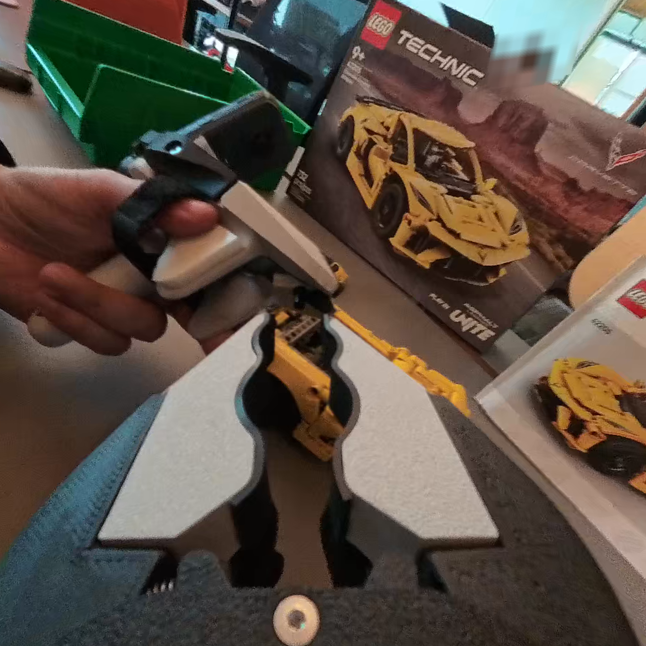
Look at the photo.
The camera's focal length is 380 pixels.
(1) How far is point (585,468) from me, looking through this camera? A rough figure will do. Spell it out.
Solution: Thirty-five centimetres
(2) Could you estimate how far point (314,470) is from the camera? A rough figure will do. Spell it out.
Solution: Twenty-six centimetres
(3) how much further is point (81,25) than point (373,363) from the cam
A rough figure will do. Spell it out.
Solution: Forty centimetres
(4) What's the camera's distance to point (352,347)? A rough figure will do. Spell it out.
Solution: Eleven centimetres
